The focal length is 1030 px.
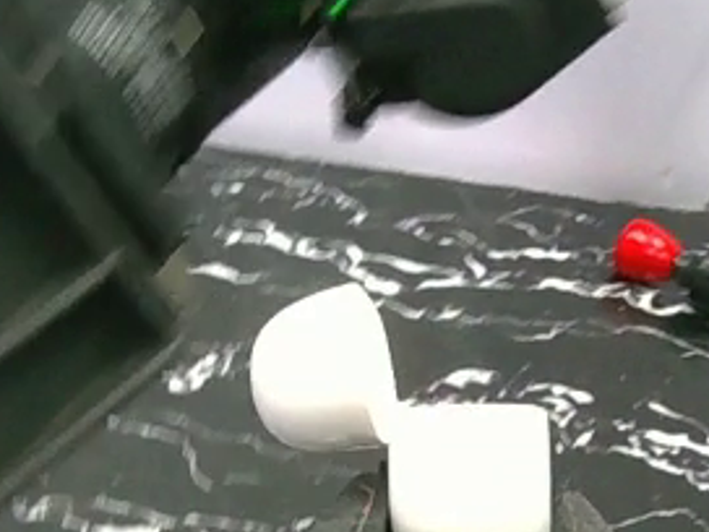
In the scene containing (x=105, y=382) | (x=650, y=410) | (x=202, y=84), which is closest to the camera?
(x=105, y=382)

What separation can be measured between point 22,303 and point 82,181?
0.090 ft

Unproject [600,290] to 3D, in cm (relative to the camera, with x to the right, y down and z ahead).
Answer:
(15.2, 1.5, 62.1)

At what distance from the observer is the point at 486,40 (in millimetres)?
285

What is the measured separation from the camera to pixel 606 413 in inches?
20.60

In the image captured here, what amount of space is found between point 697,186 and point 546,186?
0.118 m

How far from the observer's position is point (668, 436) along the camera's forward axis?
513mm

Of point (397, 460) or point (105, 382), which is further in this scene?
point (105, 382)

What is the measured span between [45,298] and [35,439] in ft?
0.094

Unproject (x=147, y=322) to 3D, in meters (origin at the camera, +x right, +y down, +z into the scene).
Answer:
(-0.043, 0.012, 0.223)

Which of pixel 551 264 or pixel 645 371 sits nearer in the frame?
pixel 645 371

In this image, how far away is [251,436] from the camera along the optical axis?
1.592 ft

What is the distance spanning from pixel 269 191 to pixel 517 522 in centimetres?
56.9

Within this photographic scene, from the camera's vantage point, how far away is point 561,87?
0.730 meters

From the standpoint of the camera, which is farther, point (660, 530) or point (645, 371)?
point (645, 371)

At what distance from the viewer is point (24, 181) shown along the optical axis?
215mm

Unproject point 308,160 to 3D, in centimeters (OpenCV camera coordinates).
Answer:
(-2.9, -7.0, 71.4)

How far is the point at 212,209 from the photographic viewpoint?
0.648 meters

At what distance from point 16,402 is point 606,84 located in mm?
596

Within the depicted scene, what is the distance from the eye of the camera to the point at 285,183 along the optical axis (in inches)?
27.02

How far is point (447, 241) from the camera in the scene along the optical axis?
0.649 metres

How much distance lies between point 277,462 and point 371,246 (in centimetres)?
19.7

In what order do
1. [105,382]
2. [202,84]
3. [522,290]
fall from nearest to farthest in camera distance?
[105,382] → [202,84] → [522,290]
